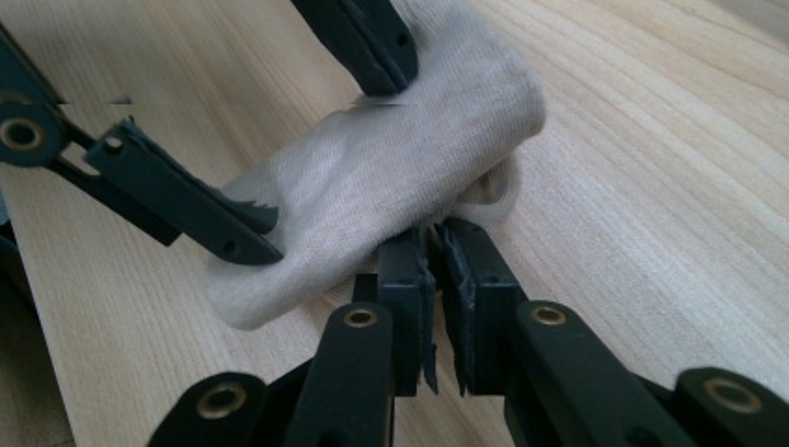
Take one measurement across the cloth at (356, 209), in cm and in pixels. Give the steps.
True size ≈ 8.3 cm
Opposite edges: (248, 329), (507, 43)
Size in the image = √((507 − 248)² + (329 − 43)²) = 386 px
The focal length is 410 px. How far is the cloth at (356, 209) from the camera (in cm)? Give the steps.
Distance from the camera = focal length × true size ÷ size in the image = 410 × 8.3 ÷ 386 = 8.8 cm
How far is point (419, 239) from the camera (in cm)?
8.2
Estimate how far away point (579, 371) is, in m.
0.049
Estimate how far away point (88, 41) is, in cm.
17.8
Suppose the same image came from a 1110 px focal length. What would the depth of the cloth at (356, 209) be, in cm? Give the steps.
Distance from the camera = focal length × true size ÷ size in the image = 1110 × 8.3 ÷ 386 = 23.9 cm
